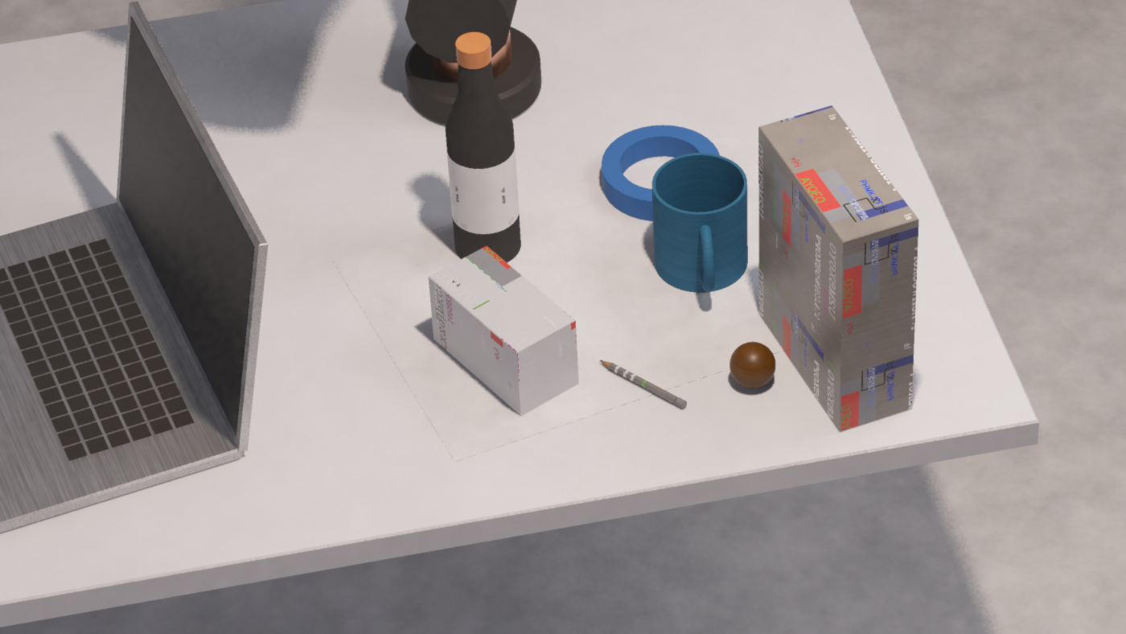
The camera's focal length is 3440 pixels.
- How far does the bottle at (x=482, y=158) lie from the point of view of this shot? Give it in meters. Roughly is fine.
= 3.0
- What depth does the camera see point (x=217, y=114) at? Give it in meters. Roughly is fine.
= 3.3
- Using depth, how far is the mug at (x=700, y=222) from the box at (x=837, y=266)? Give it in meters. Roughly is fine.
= 0.2
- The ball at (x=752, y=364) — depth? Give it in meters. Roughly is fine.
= 2.9
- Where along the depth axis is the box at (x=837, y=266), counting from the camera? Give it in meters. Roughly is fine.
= 2.8
